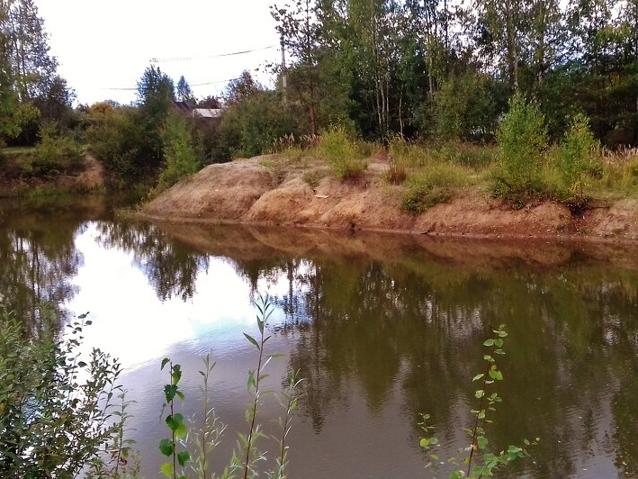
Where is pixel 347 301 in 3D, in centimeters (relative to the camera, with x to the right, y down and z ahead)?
(50, 106, 1149)

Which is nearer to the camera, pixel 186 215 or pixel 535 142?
pixel 535 142

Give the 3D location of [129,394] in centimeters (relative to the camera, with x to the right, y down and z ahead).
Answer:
(-205, 169, 745)

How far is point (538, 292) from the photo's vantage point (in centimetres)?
1131

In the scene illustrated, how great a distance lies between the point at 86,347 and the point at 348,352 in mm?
3468

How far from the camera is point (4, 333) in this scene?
4012 mm

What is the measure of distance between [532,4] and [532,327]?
17.3m

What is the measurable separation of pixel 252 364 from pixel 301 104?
22.2m

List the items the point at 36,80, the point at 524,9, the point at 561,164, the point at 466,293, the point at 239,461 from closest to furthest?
1. the point at 239,461
2. the point at 466,293
3. the point at 561,164
4. the point at 524,9
5. the point at 36,80

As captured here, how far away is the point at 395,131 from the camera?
88.9 ft

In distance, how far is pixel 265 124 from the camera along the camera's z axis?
29.4m

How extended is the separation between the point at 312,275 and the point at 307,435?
7912 millimetres

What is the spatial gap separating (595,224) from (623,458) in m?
12.3

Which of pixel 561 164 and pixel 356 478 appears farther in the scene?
pixel 561 164

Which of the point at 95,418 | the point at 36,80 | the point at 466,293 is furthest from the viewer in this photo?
the point at 36,80

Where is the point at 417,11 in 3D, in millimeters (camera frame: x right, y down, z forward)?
(4007, -9219, 26744)

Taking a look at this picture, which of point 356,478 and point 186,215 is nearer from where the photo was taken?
point 356,478

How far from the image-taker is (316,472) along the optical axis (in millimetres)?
5410

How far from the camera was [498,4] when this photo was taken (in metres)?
23.3

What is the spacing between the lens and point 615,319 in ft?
30.9

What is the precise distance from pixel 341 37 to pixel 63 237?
13.6 metres

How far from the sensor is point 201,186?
26.5 m

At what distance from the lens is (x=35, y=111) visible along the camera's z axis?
3839 cm
